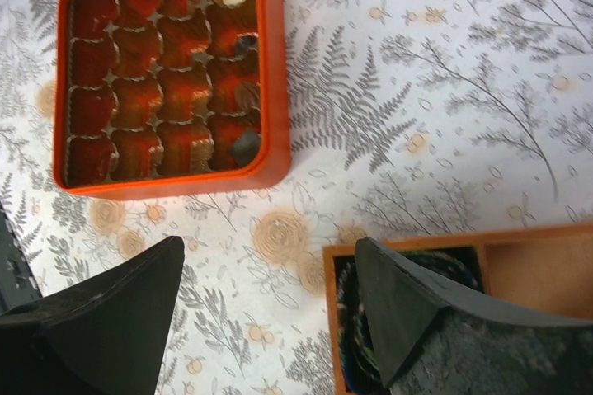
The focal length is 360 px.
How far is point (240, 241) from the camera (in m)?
0.293
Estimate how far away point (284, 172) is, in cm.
27.7
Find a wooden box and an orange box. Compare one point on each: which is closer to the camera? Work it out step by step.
Wooden box: at (545, 268), depth ≈ 22.2 cm
Orange box: at (91, 22), depth ≈ 31.4 cm
Comparison: 22.2 < 31.4
Answer: wooden box
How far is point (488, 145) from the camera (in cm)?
24.3
